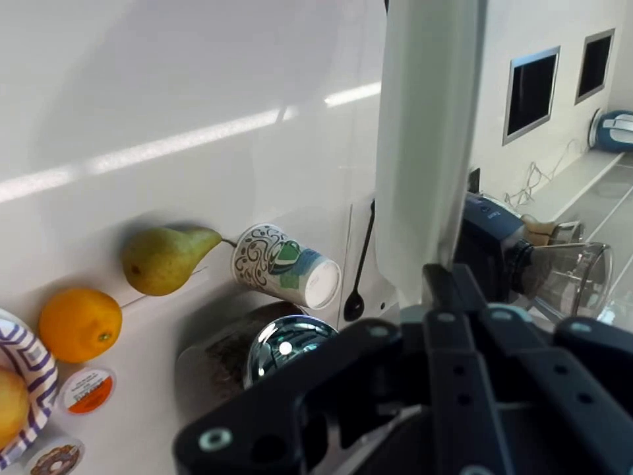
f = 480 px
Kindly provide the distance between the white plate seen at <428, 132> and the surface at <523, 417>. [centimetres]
9.6 centimetres
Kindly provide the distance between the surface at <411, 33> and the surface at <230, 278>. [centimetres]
48.5 centimetres
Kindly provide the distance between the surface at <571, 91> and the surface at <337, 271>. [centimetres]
113.7 centimetres
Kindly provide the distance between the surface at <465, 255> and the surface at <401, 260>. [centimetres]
56.7 centimetres
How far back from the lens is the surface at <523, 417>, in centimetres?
9.0 centimetres
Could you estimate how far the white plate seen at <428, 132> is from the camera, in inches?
6.2 inches
